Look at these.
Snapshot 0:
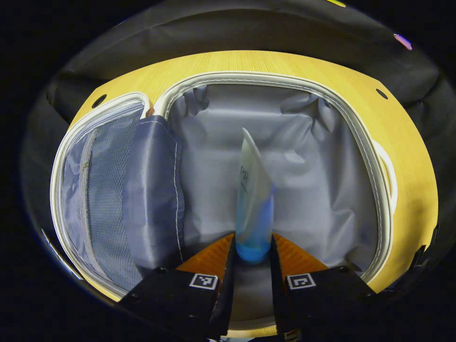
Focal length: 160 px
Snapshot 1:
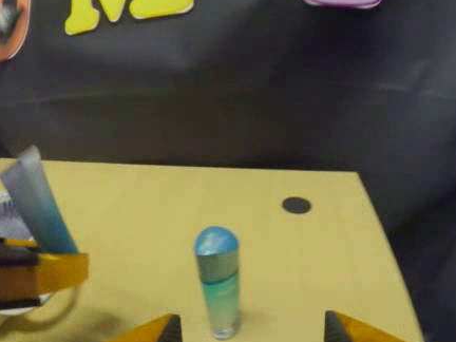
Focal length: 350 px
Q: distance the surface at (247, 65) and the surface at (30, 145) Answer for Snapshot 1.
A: 69.1 cm
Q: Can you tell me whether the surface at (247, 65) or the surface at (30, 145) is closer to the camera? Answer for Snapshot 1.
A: The surface at (247, 65)
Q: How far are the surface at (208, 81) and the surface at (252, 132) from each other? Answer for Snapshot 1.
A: 16.9 cm
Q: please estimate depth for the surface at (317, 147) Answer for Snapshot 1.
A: 79.9 cm
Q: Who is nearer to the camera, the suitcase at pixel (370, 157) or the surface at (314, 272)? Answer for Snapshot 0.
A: The surface at (314, 272)
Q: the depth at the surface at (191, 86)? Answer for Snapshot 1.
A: 77.2 cm
